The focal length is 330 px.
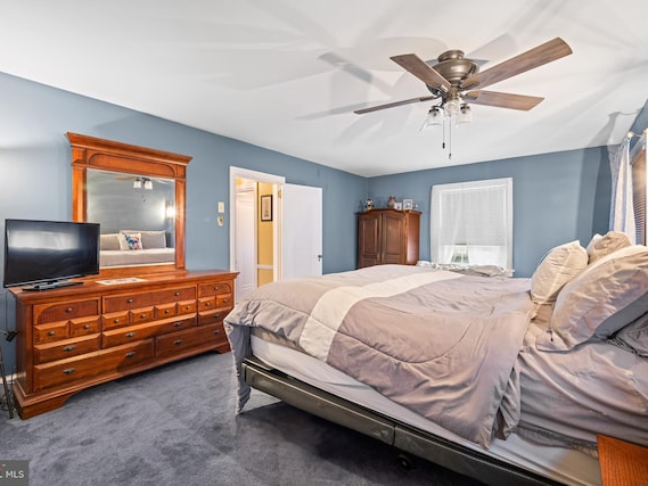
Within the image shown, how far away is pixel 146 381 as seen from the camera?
2697 mm

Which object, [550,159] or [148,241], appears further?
[550,159]

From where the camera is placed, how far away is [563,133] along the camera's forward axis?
3.88m

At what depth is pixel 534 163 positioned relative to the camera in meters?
4.87

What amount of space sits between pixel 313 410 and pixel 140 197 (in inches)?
104

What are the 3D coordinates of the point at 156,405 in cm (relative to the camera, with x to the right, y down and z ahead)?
(-121, 117, 232)

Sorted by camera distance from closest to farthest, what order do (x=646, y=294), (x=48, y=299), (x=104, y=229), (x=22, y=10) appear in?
(x=646, y=294) < (x=22, y=10) < (x=48, y=299) < (x=104, y=229)

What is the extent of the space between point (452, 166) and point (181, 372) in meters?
5.01

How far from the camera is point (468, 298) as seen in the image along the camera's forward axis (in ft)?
7.15

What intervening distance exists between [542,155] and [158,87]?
4.99 metres

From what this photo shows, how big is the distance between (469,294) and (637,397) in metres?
1.20

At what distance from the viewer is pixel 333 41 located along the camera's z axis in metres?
2.05

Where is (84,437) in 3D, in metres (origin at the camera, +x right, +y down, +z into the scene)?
(-1.45, 1.18, 1.93)

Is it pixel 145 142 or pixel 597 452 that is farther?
pixel 145 142

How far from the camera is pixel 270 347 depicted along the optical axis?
6.56 ft

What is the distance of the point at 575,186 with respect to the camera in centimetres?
460

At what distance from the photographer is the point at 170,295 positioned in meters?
2.92

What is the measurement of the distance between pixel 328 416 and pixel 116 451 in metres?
1.23

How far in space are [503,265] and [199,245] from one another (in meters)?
4.42

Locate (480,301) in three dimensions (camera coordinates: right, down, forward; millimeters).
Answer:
(998, 373, 2132)

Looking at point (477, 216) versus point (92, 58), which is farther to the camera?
point (477, 216)

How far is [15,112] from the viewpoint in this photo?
2.47 metres

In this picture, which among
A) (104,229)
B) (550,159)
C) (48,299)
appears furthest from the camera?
(550,159)
